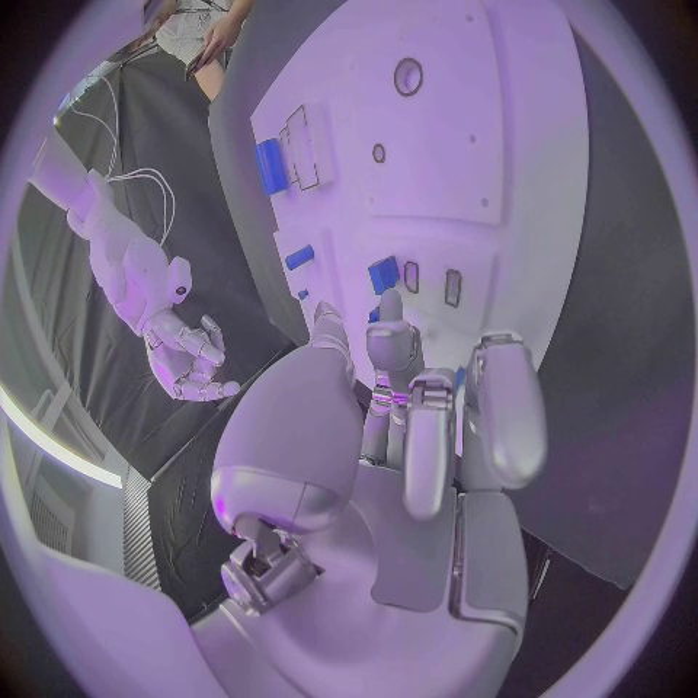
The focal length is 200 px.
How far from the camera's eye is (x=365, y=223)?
0.173m

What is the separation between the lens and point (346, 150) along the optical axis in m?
0.143

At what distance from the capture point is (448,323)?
6.22 inches

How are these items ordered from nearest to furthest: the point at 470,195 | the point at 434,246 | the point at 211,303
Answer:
the point at 470,195 → the point at 434,246 → the point at 211,303

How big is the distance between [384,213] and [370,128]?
0.187ft

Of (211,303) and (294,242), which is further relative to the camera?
(211,303)

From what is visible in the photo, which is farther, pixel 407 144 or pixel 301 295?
pixel 301 295

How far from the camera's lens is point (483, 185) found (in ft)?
0.272

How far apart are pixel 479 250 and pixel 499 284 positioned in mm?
24

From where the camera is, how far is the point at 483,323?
0.421ft

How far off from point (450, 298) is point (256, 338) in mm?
1385

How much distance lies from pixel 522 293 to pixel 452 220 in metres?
0.061

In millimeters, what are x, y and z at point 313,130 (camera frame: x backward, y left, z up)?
(-141, 36, 167)

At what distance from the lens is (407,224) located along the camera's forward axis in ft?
0.465

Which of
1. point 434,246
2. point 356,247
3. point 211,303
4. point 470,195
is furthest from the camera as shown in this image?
point 211,303

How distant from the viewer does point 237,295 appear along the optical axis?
3.539ft

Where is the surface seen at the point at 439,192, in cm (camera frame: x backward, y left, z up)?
(-10.5, -5.7, 8.2)

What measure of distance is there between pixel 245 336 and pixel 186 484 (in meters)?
0.840

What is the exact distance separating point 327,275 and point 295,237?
0.074 m

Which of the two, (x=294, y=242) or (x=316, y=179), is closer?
(x=316, y=179)

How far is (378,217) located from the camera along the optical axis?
0.159 meters

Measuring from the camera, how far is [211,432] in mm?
989

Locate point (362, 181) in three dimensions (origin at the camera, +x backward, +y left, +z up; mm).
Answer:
(-147, -10, 117)
